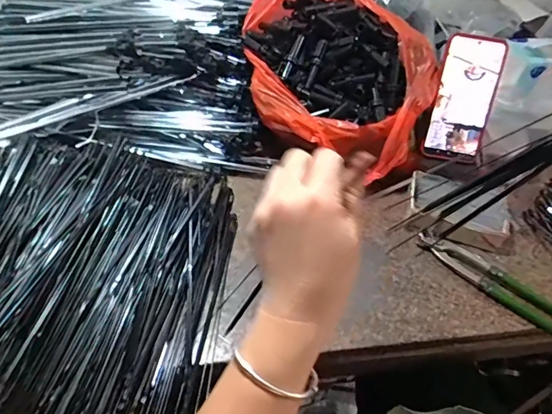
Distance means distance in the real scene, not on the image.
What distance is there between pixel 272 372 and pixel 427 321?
12.00 inches

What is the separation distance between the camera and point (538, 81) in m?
0.771

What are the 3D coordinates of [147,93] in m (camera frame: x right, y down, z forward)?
(-0.188, -0.166, 0.646)

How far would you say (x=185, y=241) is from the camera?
51.4 cm

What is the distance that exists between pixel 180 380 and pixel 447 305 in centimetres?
31.8

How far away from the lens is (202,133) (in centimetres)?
62.7

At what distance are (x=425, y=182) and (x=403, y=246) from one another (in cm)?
10.4

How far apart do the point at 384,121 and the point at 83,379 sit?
18.19 inches

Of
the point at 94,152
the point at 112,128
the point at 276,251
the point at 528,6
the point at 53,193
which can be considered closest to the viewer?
the point at 276,251

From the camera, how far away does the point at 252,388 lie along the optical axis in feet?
0.883

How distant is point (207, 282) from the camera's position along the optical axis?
1.664ft

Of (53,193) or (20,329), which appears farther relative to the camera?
(53,193)

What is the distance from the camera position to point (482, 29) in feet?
2.604

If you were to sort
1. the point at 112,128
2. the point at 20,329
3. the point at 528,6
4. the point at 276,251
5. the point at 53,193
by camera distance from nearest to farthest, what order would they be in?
the point at 276,251
the point at 20,329
the point at 53,193
the point at 112,128
the point at 528,6

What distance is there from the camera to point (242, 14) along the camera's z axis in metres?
0.710

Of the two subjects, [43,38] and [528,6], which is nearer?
[43,38]

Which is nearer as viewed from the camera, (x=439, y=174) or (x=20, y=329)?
(x=20, y=329)

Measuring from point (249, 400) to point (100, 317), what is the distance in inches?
9.46

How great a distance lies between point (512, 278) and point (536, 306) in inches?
1.60

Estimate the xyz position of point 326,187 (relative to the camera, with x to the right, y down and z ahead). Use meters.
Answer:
(0.031, -0.012, 0.273)

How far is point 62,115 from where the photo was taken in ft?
1.850

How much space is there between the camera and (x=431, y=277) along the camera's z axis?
1.812 ft

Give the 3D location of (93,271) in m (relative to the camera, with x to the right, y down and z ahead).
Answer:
(-0.193, 0.068, 0.469)
